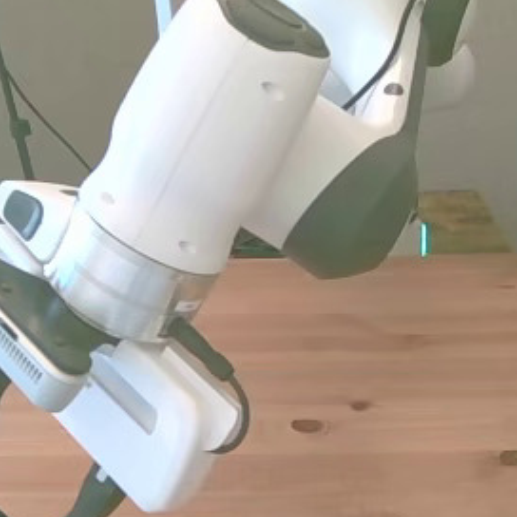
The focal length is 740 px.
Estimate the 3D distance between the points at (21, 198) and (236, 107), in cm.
14.5
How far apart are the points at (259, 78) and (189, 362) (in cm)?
15.0
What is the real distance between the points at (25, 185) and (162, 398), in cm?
14.8
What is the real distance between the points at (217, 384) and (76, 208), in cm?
11.7
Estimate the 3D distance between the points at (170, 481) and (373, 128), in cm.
25.0
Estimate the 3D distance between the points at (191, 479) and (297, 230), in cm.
15.7
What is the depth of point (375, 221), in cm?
43.4
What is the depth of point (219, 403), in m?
0.388
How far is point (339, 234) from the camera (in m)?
0.434
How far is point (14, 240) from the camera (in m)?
0.424
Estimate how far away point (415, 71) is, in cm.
53.4
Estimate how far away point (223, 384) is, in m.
0.386
